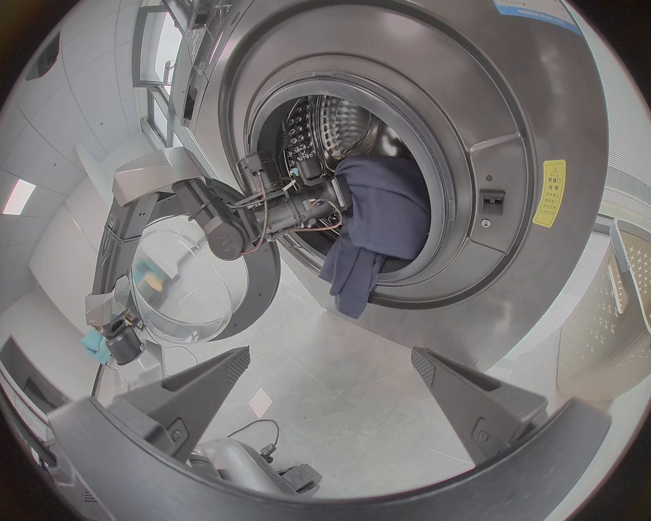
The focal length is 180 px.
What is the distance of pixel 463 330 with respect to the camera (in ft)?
0.772

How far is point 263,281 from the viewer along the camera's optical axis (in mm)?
422

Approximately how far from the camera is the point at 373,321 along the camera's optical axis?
0.453 metres

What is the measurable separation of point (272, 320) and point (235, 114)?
79.8cm

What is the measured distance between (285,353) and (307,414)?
25.1cm

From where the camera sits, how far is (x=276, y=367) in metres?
0.597

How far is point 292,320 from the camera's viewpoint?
2.441 ft

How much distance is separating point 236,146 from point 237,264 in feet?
0.794

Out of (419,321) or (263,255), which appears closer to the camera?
(419,321)

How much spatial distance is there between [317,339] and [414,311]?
1.434 feet

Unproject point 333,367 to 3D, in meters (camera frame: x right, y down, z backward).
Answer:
(0.023, 0.349, -0.515)

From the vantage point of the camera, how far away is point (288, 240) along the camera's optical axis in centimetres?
42.7

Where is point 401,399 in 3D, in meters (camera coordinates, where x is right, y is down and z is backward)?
(0.197, 0.367, -0.363)

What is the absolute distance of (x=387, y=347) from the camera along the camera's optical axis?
489 millimetres

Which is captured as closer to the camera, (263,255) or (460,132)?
(460,132)

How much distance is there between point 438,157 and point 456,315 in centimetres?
22.9

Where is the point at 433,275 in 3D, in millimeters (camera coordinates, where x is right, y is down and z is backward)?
(141, 20, -208)

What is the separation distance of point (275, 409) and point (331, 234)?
596mm

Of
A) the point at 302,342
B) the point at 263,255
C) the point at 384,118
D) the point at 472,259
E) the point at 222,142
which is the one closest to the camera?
the point at 384,118

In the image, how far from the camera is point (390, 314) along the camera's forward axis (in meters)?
0.358

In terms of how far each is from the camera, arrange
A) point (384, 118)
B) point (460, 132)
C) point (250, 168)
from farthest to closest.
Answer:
point (250, 168)
point (384, 118)
point (460, 132)

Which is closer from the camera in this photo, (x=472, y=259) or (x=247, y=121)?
(x=472, y=259)

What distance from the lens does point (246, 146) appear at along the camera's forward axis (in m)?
0.239
